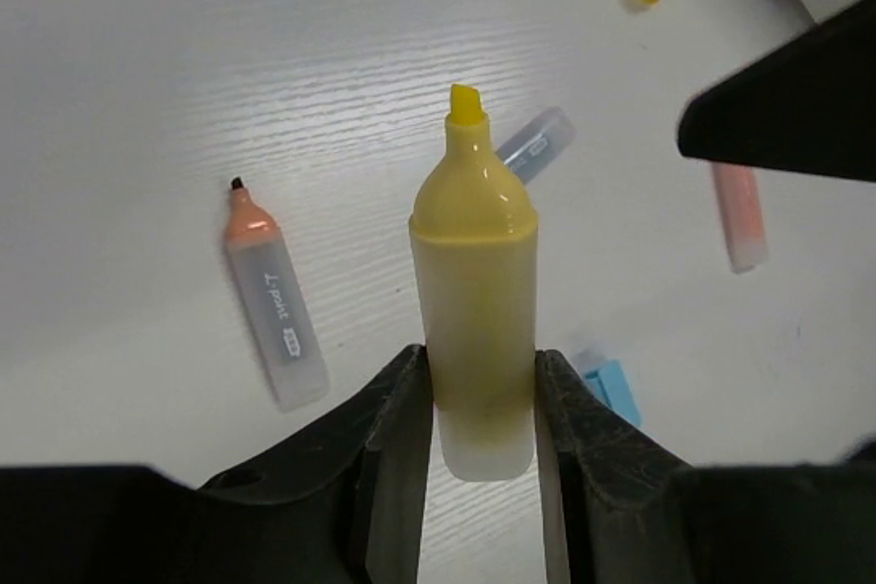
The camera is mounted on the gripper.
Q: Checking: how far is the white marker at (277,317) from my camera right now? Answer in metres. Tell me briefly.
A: From where the picture was taken, the white marker at (277,317) is about 0.276 m away.
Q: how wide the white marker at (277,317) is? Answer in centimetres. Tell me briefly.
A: Side to side, the width of the white marker at (277,317) is about 2.5 cm.
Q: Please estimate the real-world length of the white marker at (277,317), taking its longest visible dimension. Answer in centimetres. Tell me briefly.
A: The length of the white marker at (277,317) is about 10.4 cm.
